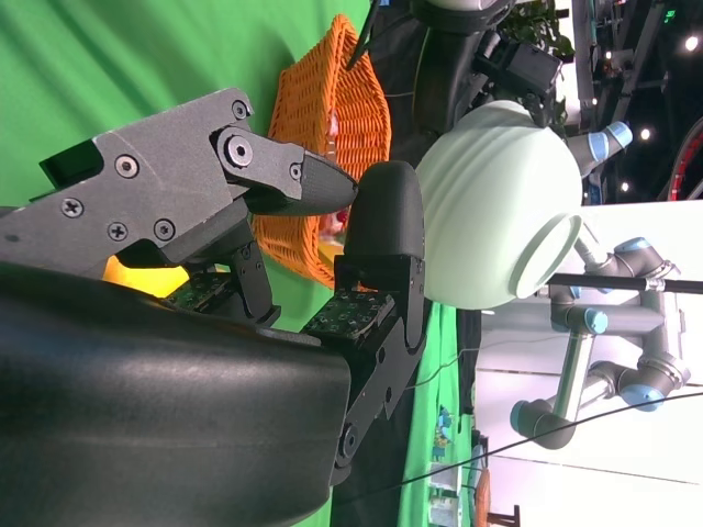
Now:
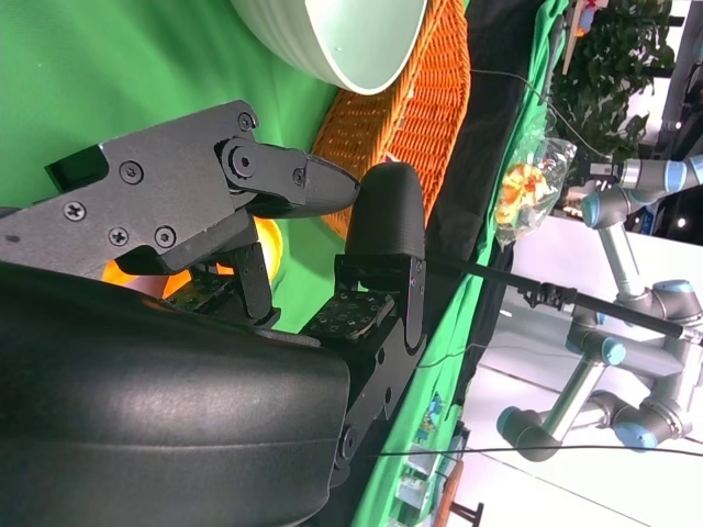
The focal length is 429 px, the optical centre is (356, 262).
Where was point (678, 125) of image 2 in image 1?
[594, 101]
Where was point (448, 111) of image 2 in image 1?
[375, 136]
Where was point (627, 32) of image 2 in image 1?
[524, 31]
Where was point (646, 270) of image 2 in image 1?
[603, 238]
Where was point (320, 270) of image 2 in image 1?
[292, 314]
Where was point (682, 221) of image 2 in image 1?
[625, 185]
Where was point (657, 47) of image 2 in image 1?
[554, 39]
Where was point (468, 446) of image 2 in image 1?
[489, 451]
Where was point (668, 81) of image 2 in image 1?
[573, 66]
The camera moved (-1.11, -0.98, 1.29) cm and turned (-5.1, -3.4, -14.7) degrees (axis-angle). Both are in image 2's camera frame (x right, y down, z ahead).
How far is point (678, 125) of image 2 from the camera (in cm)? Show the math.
In image 1: (594, 101)
Lens distortion: small
With the camera's turn undone = (594, 101) rotated by (5.1, 3.4, 14.7) degrees = (678, 124)
Shift in y = 124 - 125 = -1 px, too small to triangulate
Estimated depth ≈ 402.7 cm
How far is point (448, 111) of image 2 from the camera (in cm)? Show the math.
In image 1: (375, 136)
Lens distortion: small
With the camera's turn undone = (375, 136) rotated by (5.1, 3.4, 14.7) degrees = (439, 105)
Shift in x = 439 - 448 = -9 px, too small to triangulate
Estimated depth ≈ 54.3 cm
